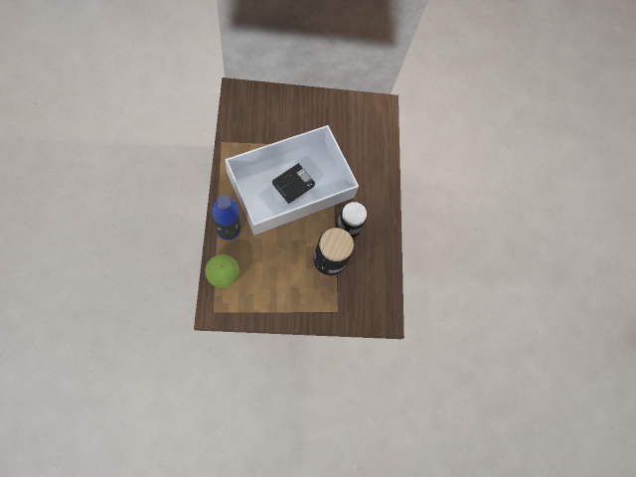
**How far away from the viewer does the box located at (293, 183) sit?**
140 cm

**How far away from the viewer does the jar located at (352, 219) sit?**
130 cm

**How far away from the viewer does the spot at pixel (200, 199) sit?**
208 cm

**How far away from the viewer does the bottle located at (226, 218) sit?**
123 cm

